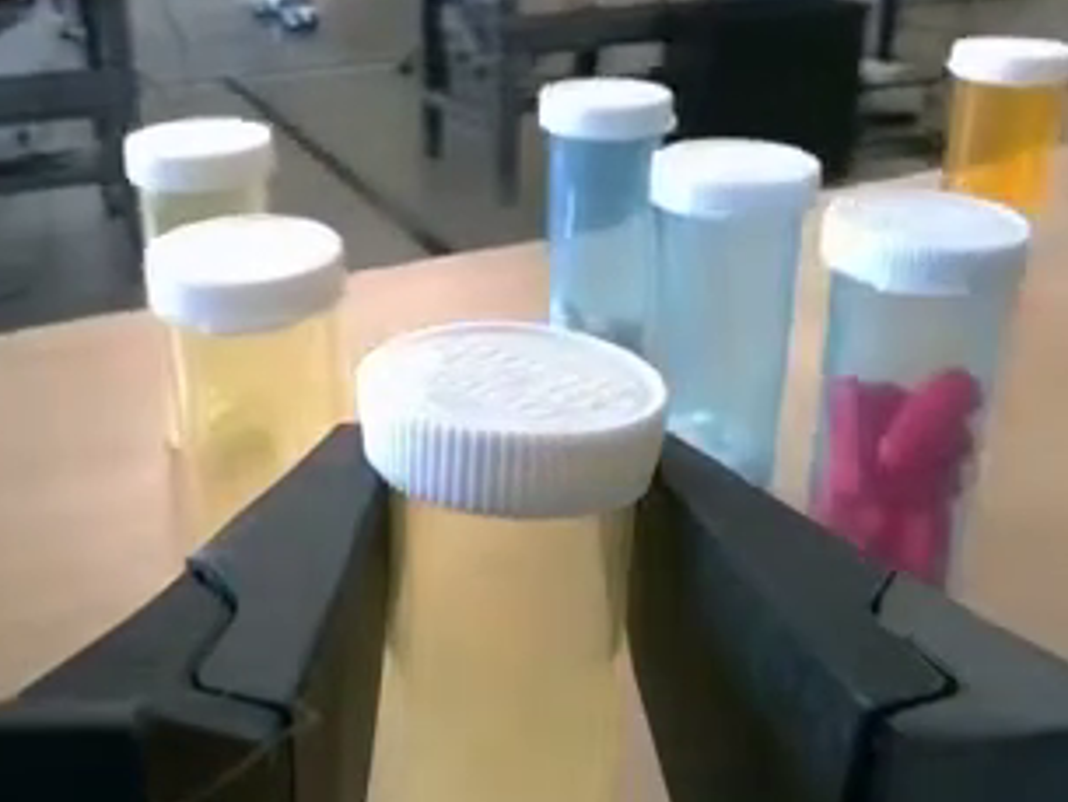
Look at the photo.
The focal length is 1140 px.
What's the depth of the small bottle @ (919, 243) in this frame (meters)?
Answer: 0.152
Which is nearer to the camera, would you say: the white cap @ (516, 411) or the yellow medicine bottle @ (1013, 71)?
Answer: white cap
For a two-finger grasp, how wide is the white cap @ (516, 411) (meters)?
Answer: 0.025
